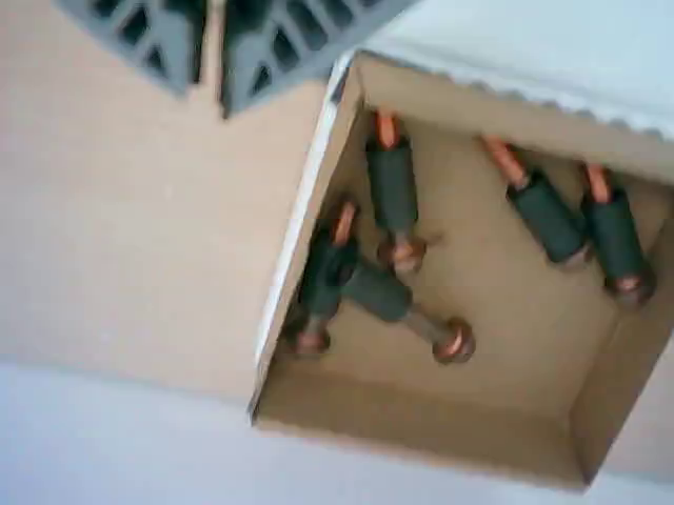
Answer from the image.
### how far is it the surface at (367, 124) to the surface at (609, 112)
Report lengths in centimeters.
13.5 centimeters.

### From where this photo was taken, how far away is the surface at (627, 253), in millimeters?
266 millimeters.

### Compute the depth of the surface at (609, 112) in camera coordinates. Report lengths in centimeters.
26.5 centimeters.

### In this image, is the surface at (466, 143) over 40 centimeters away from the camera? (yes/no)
No.

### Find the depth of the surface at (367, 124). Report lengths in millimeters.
256 millimeters.

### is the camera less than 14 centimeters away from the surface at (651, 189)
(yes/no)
No.

